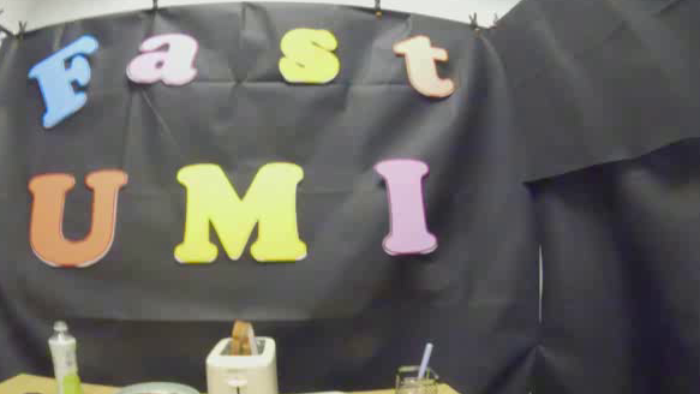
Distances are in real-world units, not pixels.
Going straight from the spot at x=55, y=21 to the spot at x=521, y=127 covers 172cm.
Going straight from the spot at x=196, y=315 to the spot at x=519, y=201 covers 104cm.
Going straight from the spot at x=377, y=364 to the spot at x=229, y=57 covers 113cm.
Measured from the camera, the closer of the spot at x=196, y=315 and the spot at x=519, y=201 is the spot at x=196, y=315.
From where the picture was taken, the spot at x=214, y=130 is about 103cm away.
